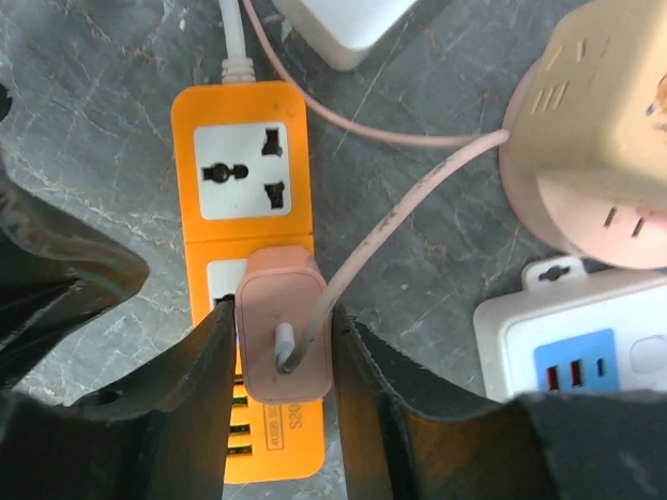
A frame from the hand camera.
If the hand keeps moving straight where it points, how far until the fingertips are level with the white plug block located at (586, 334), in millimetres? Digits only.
12
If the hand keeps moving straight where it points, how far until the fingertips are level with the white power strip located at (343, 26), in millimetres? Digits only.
84
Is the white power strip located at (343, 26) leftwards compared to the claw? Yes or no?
no
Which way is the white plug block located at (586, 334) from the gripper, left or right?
right
